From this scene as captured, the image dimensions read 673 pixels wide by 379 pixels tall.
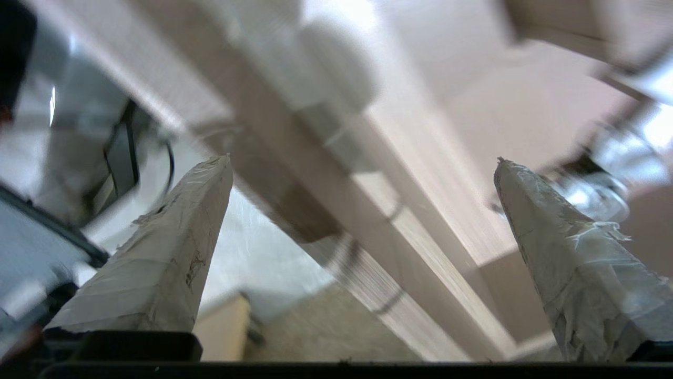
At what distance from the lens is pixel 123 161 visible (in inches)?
14.33

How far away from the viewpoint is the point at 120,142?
0.35 m
